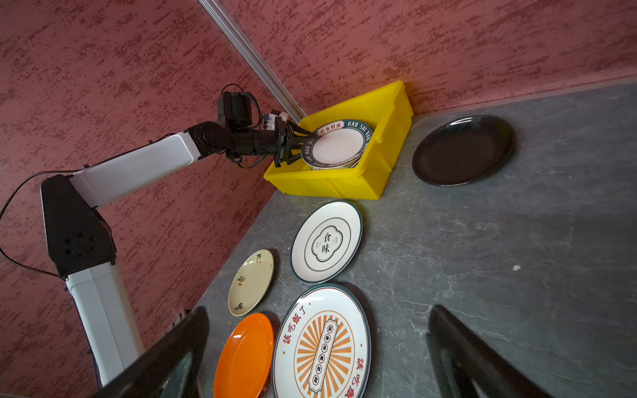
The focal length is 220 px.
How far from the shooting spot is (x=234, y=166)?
2.468ft

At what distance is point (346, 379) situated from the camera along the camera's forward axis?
0.966ft

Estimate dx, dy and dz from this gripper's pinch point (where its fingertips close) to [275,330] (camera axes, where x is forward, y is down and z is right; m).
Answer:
(0.331, 0.193, -0.074)

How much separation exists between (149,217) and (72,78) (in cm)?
34.8

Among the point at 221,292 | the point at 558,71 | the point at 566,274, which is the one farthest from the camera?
the point at 221,292

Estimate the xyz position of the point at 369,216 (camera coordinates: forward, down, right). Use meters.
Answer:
(0.446, 0.044, 0.109)

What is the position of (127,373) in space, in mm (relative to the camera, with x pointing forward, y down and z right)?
(65, 49, -54)

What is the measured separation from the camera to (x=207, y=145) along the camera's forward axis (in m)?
0.44

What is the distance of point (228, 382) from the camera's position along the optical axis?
410 millimetres

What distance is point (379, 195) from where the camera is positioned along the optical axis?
44.7cm

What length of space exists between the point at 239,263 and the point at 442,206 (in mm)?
547

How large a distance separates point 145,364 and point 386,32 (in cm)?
55.6

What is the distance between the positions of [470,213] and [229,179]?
66.8 centimetres

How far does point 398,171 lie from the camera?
465 mm

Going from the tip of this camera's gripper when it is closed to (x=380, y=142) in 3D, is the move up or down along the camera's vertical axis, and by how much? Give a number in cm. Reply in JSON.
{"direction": "up", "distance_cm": 13.9}

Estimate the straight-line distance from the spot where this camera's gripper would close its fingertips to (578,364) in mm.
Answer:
266

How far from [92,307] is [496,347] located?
20.19 inches

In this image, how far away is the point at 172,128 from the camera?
64.0 centimetres

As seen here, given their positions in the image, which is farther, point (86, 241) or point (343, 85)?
point (343, 85)

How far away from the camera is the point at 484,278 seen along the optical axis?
270mm

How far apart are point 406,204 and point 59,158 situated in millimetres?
774

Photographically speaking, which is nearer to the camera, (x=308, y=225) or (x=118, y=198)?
(x=118, y=198)

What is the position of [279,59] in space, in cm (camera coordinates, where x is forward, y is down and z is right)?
(70.0, -39.2, -10.9)

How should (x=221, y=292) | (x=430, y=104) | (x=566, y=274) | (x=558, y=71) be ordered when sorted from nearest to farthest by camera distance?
1. (x=566, y=274)
2. (x=558, y=71)
3. (x=430, y=104)
4. (x=221, y=292)

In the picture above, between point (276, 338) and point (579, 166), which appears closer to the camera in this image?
point (579, 166)

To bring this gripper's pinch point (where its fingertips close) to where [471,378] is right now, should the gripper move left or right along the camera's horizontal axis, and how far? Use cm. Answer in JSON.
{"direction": "right", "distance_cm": 4.6}

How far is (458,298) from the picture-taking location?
274mm
